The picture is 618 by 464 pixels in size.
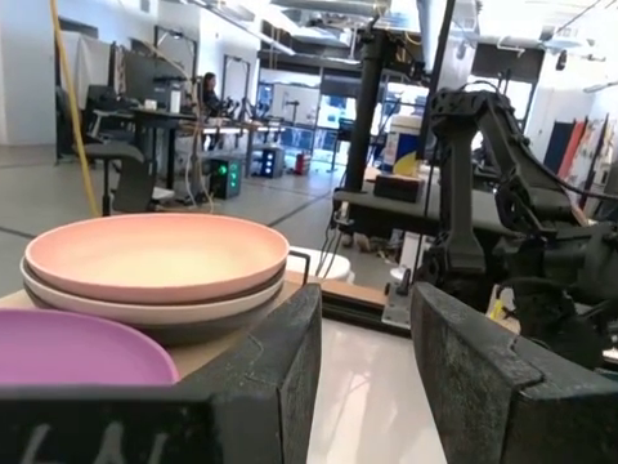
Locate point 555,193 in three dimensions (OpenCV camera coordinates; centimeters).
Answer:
(29.6, -4.6, 48.3)

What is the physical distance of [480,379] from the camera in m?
0.066

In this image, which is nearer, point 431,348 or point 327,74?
point 431,348

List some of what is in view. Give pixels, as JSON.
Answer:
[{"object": "beige plate", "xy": [159, 309]}]

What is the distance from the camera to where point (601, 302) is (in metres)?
0.429

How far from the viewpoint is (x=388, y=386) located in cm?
53.2

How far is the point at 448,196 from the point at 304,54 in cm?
539.6

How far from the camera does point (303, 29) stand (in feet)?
18.151

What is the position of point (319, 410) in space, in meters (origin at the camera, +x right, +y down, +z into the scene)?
(0.013, 0.204, 0.473)

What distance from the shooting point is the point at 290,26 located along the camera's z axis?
5.509 metres

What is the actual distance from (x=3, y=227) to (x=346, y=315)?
3.297 meters

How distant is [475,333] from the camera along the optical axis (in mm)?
73

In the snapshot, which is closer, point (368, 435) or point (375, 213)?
point (368, 435)

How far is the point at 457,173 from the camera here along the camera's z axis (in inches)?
24.70

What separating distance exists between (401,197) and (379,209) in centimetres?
7.1

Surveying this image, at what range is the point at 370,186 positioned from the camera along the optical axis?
1076 mm

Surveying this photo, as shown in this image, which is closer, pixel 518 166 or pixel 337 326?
pixel 518 166

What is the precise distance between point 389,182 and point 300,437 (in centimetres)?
95.5
